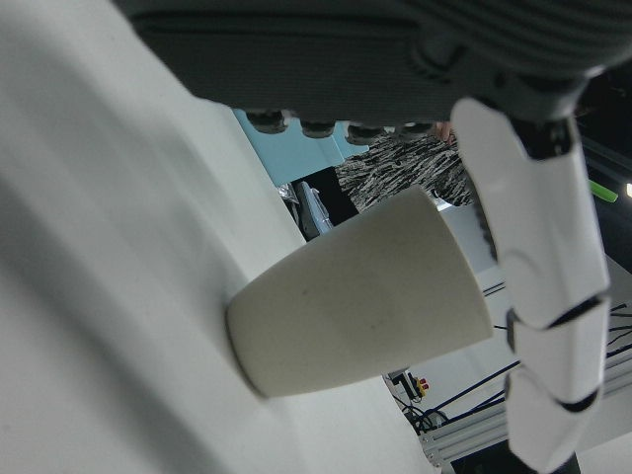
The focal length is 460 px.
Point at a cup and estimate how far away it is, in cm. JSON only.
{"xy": [365, 307], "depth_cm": 18.1}
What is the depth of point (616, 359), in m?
0.780
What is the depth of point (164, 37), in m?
0.077
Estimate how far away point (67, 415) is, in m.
0.100
